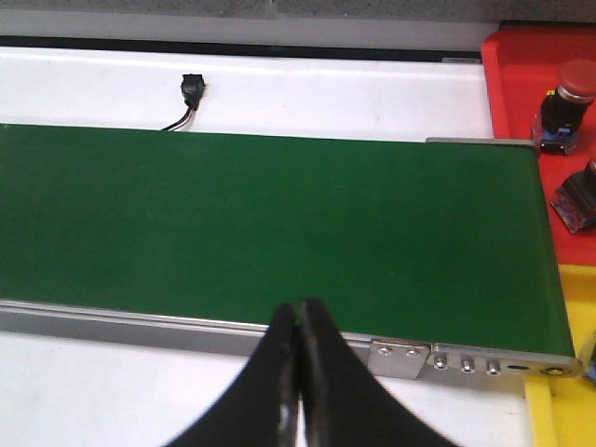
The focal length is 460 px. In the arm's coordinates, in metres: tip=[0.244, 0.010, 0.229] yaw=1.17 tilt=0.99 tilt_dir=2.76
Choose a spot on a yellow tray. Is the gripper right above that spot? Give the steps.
Yellow tray: at (562, 404)
Where the gripper would land: (317, 445)
Offset right in the picture ~ 0.158 m
Offset up in the picture ~ 0.031 m
Picture right, in the arm's axes = (cos(yaw), sin(yaw)) = (cos(1.17), sin(1.17)) = (0.390, 0.921)
Picture up, in the arm's axes = (-sin(yaw), cos(yaw)) = (-0.921, 0.390)
Move = offset right * picture right + offset up * picture up = 0.158 * (0.390, 0.921) + 0.031 * (-0.921, 0.390) = (0.033, 0.158) m
New position = tip + move = (0.244, 0.010) + (0.033, 0.158) = (0.277, 0.168) m
Length of the move = sqrt(0.033**2 + 0.158**2) = 0.161 m
Lined up (within 0.02 m)? 0.161 >= 0.02, so no
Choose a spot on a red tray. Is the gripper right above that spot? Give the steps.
Red tray: at (522, 58)
Where the gripper would land: (317, 445)
Offset right in the picture ~ 0.218 m
Offset up in the picture ~ 0.349 m
Picture right, in the arm's axes = (cos(yaw), sin(yaw)) = (cos(1.17), sin(1.17)) = (0.390, 0.921)
Picture up, in the arm's axes = (-sin(yaw), cos(yaw)) = (-0.921, 0.390)
Move = offset right * picture right + offset up * picture up = 0.218 * (0.390, 0.921) + 0.349 * (-0.921, 0.390) = (-0.236, 0.337) m
New position = tip + move = (0.244, 0.010) + (-0.236, 0.337) = (0.008, 0.347) m
Length of the move = sqrt((-0.236)**2 + 0.337**2) = 0.411 m
Lined up (within 0.02 m)? 0.411 >= 0.02, so no
